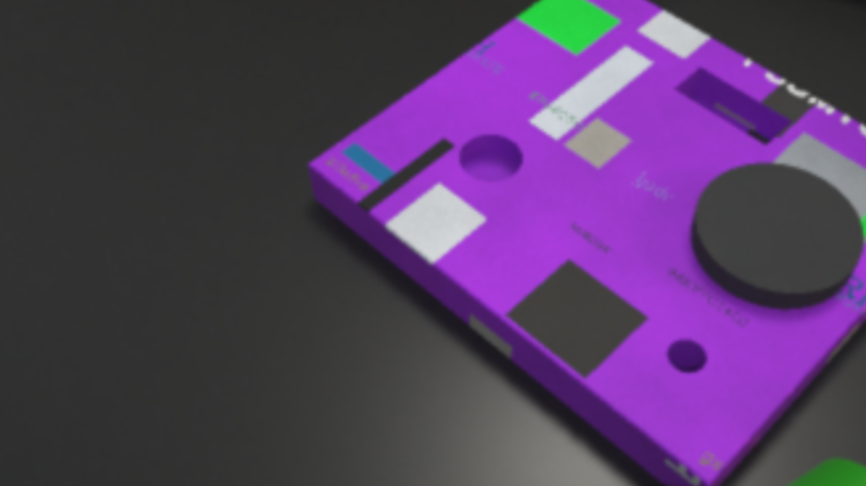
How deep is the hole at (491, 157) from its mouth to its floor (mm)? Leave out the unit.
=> 8
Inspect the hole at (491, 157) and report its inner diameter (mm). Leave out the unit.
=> 17
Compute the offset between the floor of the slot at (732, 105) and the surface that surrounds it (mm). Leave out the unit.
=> 10
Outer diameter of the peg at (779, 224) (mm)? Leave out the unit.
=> 39
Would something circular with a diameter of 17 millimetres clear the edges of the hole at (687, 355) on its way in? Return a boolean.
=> False
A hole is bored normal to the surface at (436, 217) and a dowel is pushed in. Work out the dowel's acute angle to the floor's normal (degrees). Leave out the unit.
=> 0
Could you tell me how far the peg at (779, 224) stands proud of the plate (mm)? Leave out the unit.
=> 7
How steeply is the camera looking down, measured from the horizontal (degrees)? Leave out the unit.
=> 53
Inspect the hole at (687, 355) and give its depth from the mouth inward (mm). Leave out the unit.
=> 12
